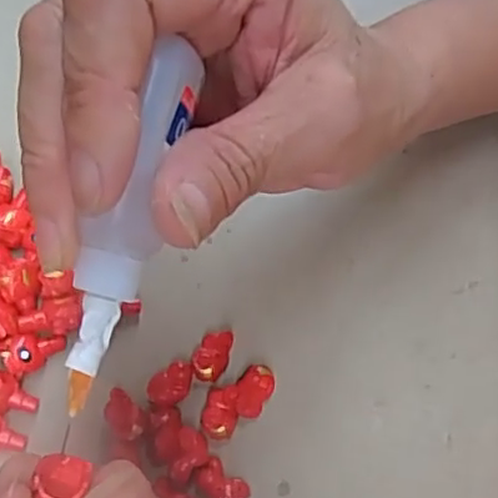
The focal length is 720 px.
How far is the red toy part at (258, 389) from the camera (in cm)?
28.3
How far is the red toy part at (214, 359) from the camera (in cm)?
28.5
